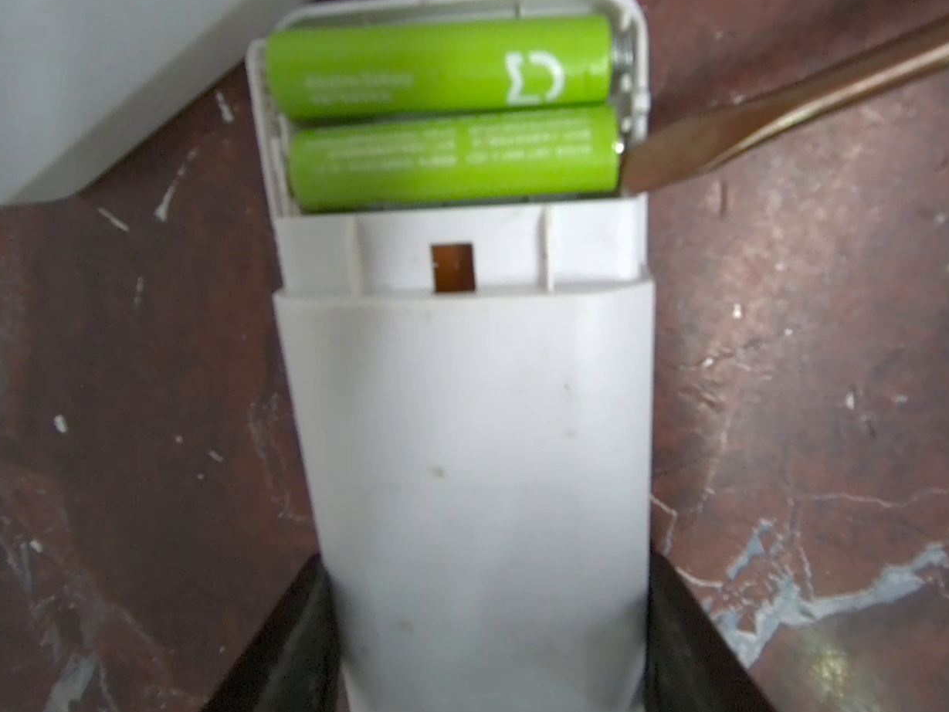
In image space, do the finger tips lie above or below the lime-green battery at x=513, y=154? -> below
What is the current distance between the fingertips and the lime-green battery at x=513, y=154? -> 2.9 in
